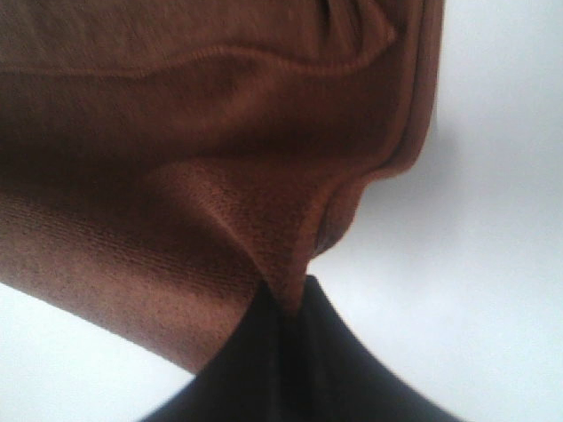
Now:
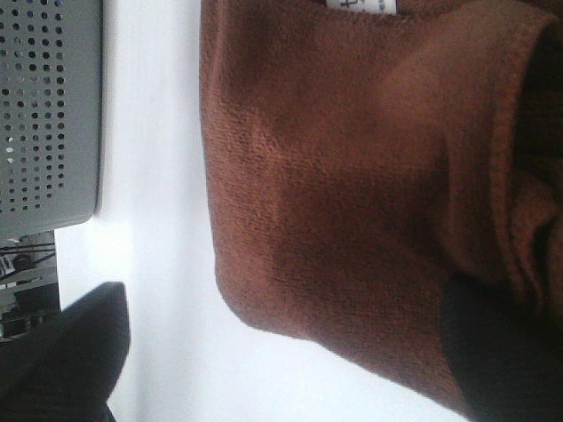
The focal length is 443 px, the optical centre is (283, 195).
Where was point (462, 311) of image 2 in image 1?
on the gripper
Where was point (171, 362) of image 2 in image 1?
out of view
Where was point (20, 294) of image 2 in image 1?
out of view
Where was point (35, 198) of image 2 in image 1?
out of view
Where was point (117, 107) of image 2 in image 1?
out of view
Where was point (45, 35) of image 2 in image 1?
out of view
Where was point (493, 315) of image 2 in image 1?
on the gripper
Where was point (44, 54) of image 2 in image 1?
out of view
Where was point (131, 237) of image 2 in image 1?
out of view
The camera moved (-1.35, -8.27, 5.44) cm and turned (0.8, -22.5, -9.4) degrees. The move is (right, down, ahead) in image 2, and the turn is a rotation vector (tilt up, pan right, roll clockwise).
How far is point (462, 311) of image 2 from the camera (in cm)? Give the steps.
Match in image 1: it moves with the camera, so can't triangulate
Estimated depth ~ 10.9 cm
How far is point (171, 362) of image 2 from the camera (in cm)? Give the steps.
Match in image 1: out of view, so can't triangulate
Estimated depth ~ 32.9 cm
